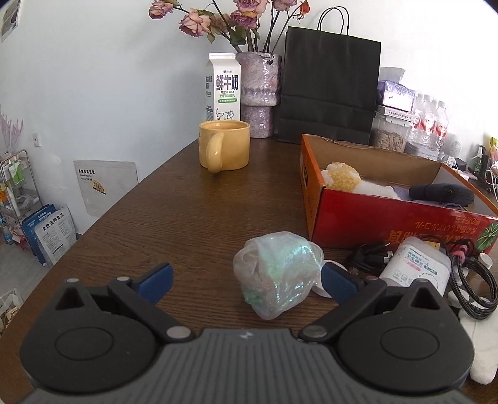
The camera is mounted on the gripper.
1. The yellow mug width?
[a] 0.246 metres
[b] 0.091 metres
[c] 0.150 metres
b
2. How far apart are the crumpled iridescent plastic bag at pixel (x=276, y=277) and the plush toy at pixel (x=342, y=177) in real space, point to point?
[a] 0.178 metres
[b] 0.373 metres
a
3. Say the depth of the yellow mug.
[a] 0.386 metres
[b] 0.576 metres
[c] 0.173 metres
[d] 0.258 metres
a
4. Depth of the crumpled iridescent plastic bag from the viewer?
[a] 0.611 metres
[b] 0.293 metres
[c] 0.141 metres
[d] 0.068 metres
c
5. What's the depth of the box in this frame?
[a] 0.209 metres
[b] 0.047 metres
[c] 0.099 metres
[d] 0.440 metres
a
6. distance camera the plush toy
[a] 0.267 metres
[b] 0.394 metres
a
